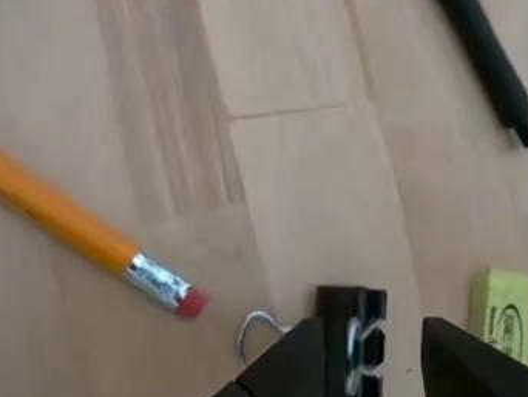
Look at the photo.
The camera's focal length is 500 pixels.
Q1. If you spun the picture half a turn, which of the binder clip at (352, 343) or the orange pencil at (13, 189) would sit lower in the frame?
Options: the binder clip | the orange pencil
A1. the orange pencil

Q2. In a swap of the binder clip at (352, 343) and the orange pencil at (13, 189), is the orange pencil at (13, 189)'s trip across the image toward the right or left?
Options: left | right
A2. right

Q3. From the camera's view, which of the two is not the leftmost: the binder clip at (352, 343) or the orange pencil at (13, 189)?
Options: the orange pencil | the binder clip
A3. the binder clip

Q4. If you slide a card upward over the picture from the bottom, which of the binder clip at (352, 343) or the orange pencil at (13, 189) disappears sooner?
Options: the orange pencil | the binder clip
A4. the binder clip

